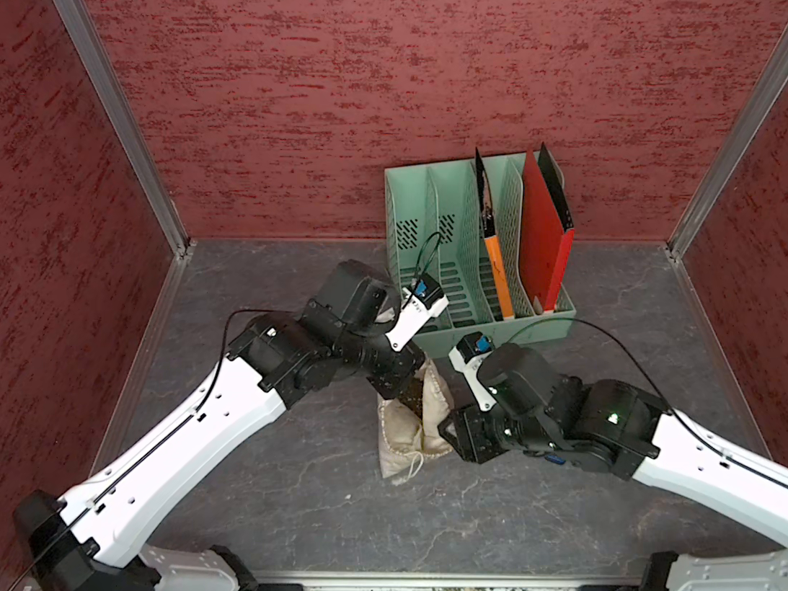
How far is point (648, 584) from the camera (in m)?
0.675
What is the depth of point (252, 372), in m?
0.467
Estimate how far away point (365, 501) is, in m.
0.861
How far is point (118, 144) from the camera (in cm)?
102.2
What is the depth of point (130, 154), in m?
1.050
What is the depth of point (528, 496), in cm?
86.8
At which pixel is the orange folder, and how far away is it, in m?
(483, 182), 0.902 m
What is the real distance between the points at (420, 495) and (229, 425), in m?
0.507
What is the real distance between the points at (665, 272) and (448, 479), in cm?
70.3
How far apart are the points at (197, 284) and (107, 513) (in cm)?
82.2
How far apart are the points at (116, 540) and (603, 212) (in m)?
1.113
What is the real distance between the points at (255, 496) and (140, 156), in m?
0.700
